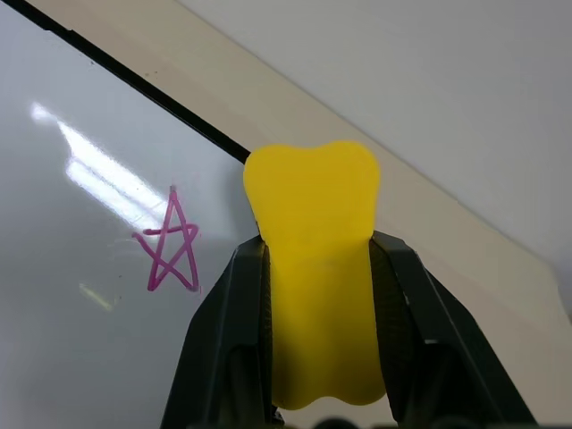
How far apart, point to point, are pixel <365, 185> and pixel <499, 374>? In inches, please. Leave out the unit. 2.1
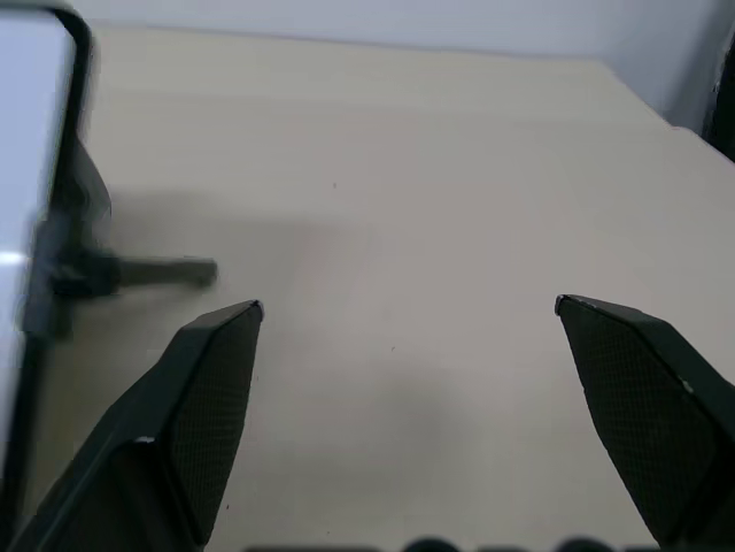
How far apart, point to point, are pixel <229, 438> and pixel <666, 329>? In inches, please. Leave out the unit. 3.0
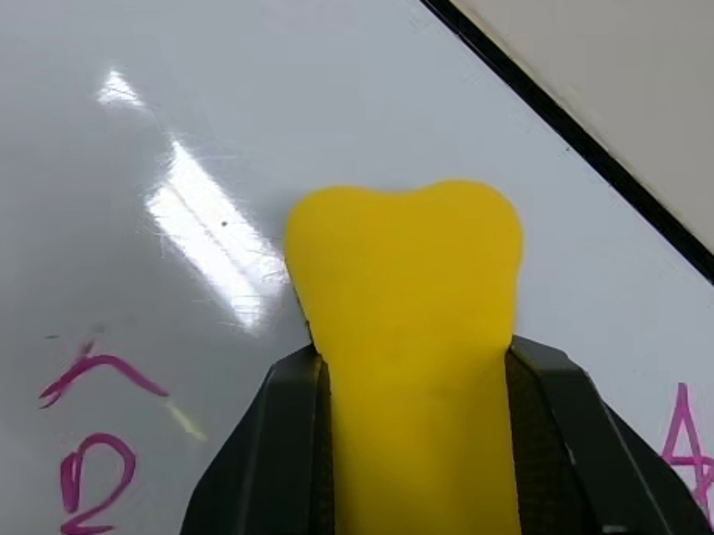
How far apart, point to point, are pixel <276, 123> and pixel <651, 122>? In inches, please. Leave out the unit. 3.0
